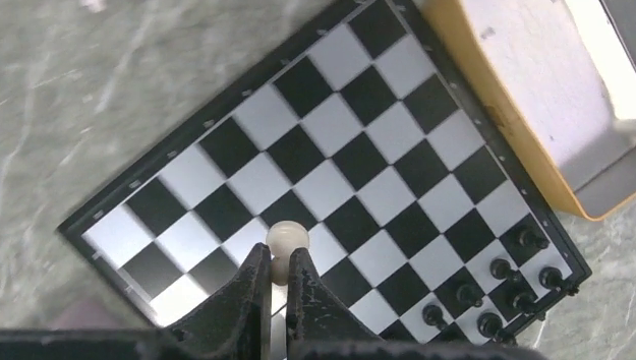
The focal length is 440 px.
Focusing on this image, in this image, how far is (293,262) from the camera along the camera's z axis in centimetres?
12.1

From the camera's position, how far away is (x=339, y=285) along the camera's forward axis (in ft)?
1.036

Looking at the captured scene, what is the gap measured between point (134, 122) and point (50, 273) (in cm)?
12.3

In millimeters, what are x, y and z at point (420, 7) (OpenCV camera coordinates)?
(71, -120, 314)

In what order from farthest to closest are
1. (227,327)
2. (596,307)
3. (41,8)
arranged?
(596,307) > (41,8) > (227,327)

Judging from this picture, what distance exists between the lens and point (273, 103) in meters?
0.292

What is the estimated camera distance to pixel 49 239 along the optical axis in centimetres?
29.7

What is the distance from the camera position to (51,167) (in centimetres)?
29.1

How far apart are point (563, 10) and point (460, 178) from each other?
144 millimetres

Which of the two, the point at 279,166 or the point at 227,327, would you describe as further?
the point at 279,166

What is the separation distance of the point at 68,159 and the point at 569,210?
350 mm

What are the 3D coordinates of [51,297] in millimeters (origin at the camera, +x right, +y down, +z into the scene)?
(-191, 84, 302)

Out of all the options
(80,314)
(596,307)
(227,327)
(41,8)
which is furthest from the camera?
(596,307)

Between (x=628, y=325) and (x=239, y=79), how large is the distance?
0.382 meters

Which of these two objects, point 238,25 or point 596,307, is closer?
point 238,25

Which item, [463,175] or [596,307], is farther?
[596,307]

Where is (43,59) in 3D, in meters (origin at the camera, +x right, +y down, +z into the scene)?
(-0.179, -0.079, 0.282)

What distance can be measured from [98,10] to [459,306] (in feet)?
1.075

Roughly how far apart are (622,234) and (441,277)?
0.544 ft

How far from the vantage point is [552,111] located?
0.338 metres

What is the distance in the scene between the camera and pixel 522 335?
36.4 centimetres

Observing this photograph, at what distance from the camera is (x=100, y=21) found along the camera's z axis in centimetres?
28.5

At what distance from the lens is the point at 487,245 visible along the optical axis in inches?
12.98
